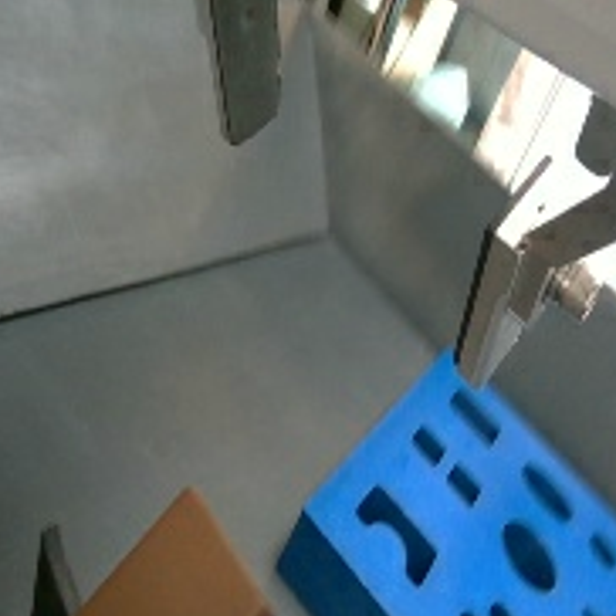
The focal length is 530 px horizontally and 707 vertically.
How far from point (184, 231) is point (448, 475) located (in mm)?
273

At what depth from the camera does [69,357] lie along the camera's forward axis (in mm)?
374

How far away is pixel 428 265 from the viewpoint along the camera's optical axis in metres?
0.57

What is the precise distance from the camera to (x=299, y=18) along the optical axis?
0.61 m

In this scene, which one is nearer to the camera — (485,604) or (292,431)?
(485,604)

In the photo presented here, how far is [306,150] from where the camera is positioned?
60.9 cm

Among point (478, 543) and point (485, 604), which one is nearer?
point (485, 604)

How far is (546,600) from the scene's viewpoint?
340mm

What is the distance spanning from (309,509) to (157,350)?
0.17 m

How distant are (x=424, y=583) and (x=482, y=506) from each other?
0.08m

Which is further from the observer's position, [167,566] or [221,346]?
[221,346]

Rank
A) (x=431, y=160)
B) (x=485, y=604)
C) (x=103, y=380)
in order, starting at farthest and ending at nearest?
(x=431, y=160) > (x=103, y=380) > (x=485, y=604)

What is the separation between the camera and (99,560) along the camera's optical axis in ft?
0.97

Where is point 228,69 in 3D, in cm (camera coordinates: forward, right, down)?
(14.0, -2.1, -4.7)

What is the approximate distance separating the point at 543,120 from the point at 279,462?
422mm

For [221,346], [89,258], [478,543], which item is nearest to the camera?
[478,543]

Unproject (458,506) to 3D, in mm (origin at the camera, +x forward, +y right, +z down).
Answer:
(361, 105, 103)

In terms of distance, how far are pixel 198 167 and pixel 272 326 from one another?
130mm

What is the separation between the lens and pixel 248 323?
18.72 inches

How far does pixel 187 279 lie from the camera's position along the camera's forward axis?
47.7 centimetres

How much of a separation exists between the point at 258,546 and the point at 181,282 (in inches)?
7.97

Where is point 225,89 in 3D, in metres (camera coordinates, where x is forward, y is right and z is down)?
(0.142, -0.022, -0.044)

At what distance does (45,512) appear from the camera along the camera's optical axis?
0.30 m
